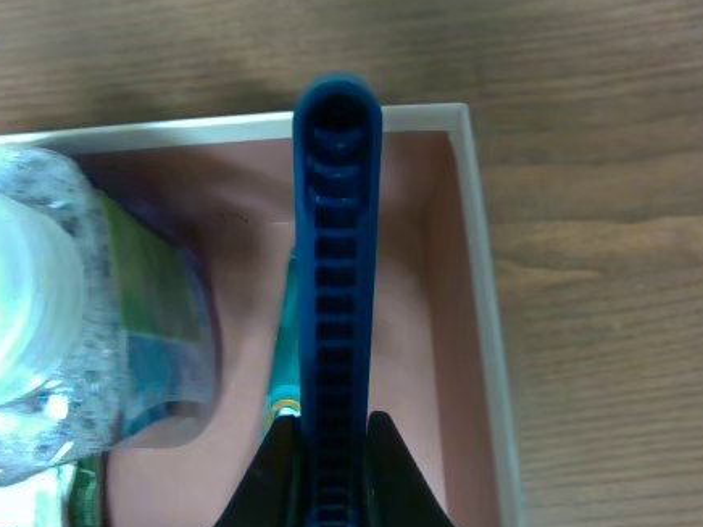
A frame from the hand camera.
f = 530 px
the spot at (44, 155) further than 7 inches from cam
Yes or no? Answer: No.
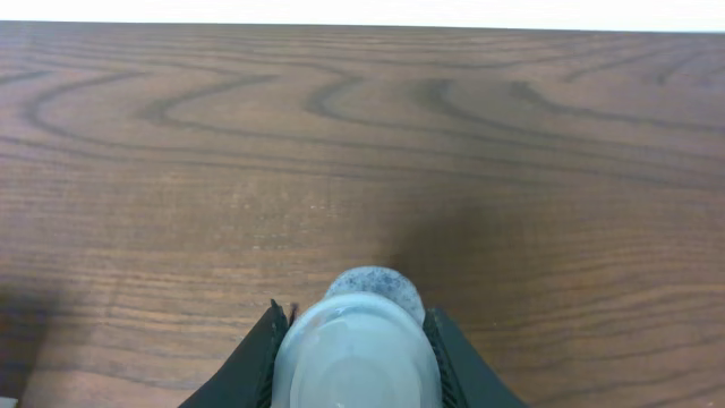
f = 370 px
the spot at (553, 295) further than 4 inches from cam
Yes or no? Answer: Yes.
